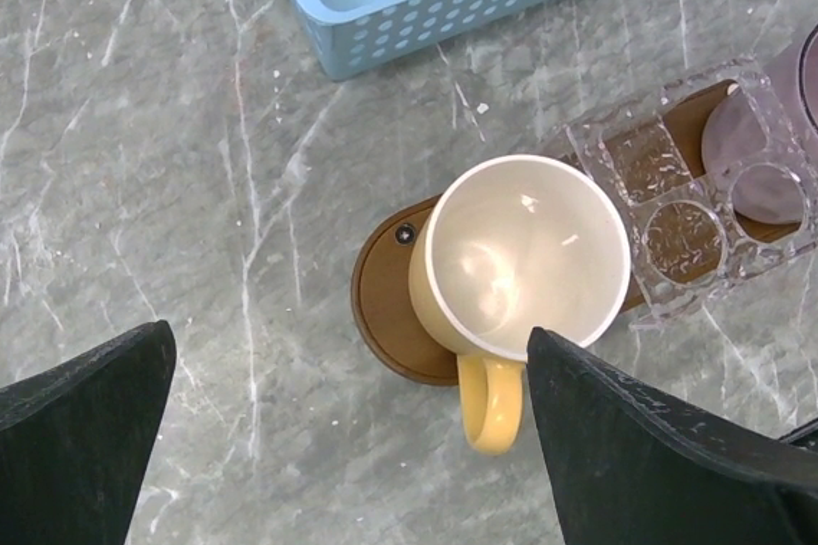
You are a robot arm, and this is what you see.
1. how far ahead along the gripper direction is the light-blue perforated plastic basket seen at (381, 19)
~21.4 cm
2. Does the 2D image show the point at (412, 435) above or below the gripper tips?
below
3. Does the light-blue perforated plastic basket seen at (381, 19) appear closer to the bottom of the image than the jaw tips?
no
